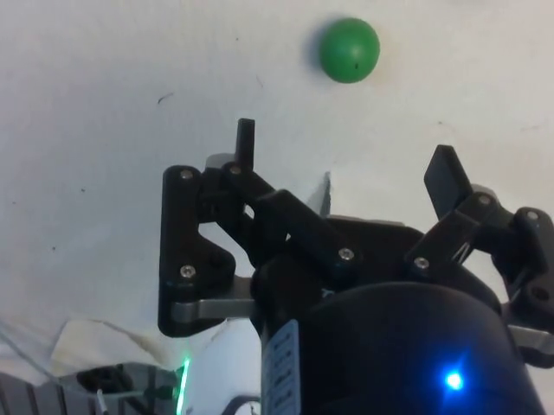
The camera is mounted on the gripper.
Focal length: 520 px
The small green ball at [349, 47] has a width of 41 mm.
